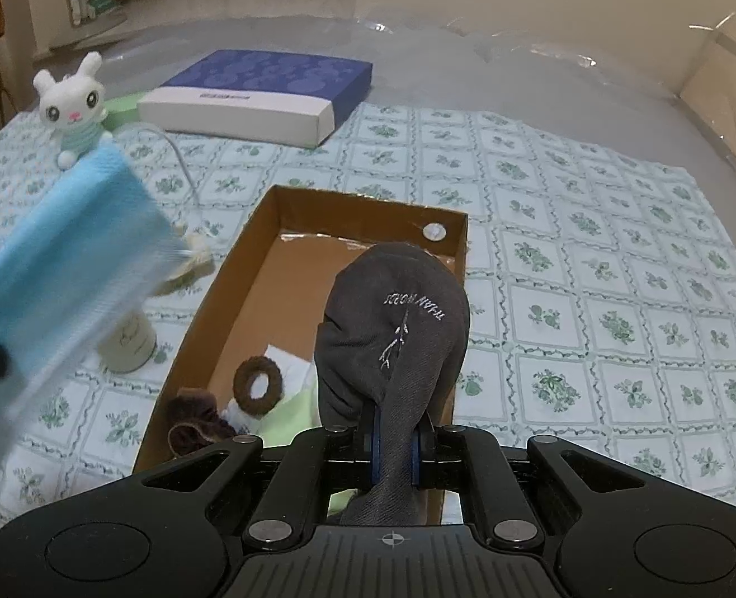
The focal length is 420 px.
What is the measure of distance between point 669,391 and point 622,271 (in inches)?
7.03

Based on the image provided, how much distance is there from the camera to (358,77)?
2.210ft

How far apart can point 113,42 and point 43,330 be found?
1.71 meters

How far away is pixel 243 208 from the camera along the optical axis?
0.51 metres

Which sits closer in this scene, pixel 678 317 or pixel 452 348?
pixel 452 348

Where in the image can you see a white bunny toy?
[73, 102]

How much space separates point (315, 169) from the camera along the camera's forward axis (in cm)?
56.1

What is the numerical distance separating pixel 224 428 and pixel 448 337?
20.6cm

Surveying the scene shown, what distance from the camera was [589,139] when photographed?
0.72 metres

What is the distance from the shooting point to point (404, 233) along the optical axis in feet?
1.50

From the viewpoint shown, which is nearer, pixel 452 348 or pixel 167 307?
pixel 452 348

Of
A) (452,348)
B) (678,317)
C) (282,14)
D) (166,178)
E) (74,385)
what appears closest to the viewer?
(452,348)

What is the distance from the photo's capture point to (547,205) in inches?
21.54

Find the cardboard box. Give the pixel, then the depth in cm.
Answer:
[310,270], 44.7 cm

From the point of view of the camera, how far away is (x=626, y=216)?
1.853ft

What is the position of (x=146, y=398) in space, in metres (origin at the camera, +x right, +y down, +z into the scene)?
(-0.208, 0.091, 0.345)

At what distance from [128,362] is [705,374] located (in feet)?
2.17

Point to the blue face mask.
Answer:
(58,287)

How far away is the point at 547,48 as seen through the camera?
1062 millimetres

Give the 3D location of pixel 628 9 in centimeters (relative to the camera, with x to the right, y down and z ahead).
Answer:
(85.3, -99.0, 94.5)

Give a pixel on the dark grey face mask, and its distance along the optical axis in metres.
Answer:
(399, 332), 0.158 metres
